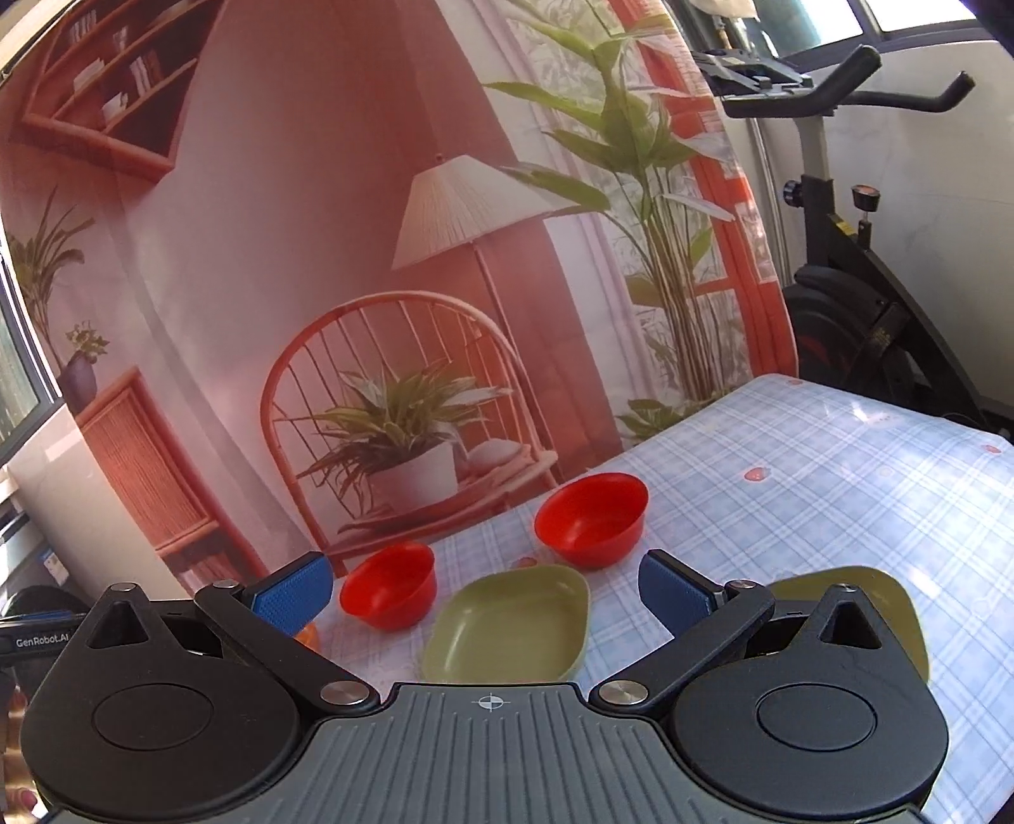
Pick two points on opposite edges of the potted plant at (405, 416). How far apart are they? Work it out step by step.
True size ≈ 21.5 cm
Opposite edges: (372, 494), (426, 368)
Size in the image = √((426 - 372)² + (494 - 368)²) = 137 px
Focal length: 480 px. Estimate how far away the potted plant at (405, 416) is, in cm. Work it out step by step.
Distance = focal length × true size / size in the image = 480 × 21.5 / 137 = 75.3 cm
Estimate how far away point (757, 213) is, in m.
0.648
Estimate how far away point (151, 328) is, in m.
0.573
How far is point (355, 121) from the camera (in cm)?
52.6
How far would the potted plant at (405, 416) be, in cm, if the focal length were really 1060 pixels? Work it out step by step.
Distance = focal length × true size / size in the image = 1060 × 21.5 / 137 = 166.4 cm
